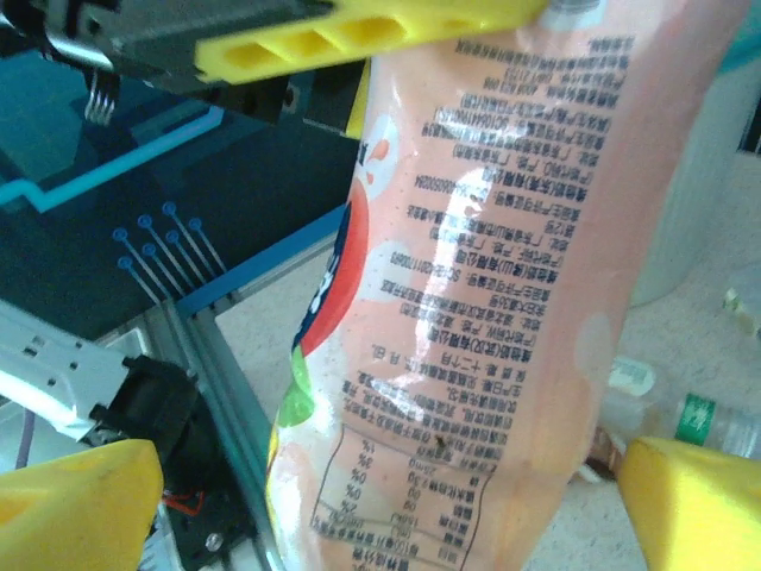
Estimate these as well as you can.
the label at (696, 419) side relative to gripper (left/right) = Right.
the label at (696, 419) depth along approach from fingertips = 0.203 metres.
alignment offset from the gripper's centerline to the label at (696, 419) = 0.236 metres to the right, 0.170 metres down.
